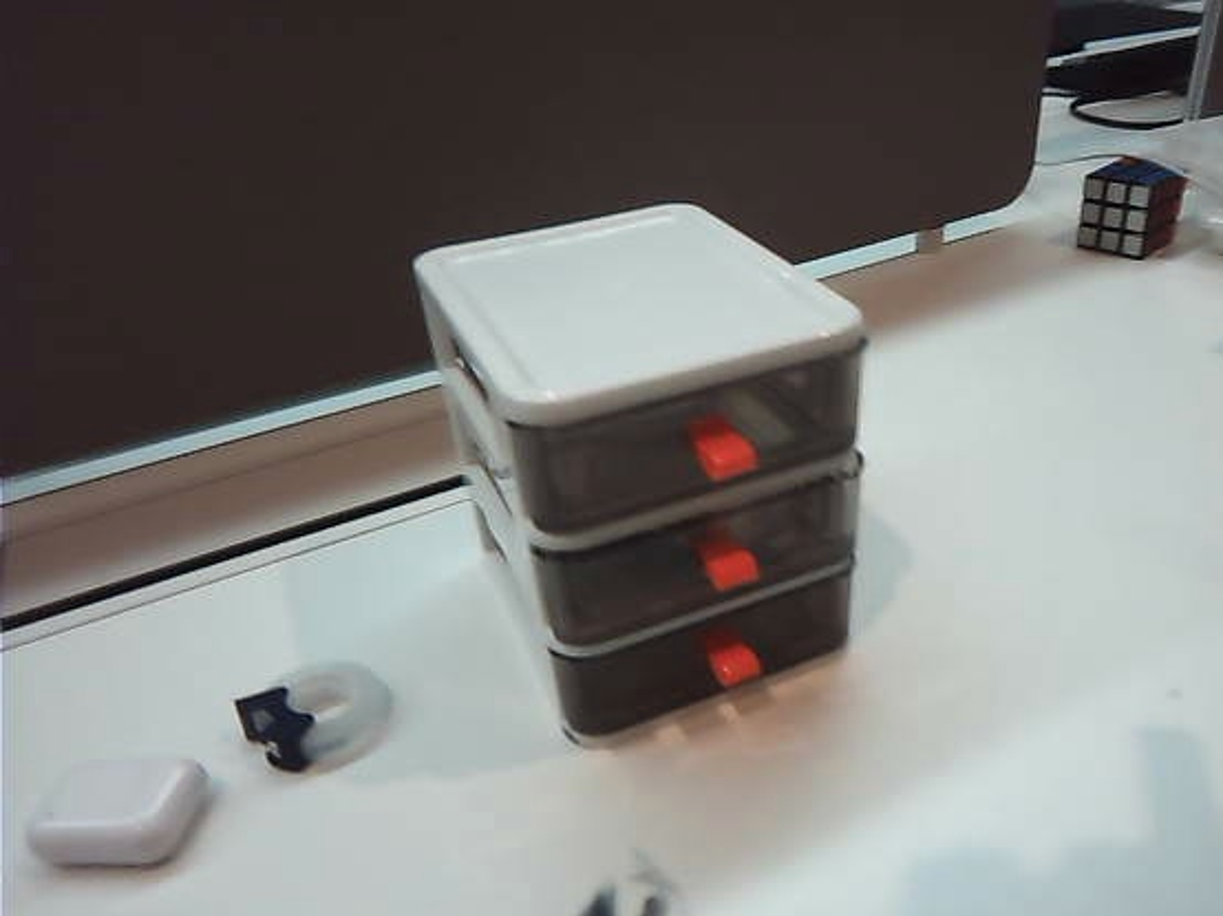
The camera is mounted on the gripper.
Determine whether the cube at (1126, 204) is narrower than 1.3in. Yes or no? No
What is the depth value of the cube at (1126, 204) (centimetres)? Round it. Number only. 80
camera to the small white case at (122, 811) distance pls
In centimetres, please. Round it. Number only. 36
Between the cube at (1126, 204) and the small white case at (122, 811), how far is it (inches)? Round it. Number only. 31
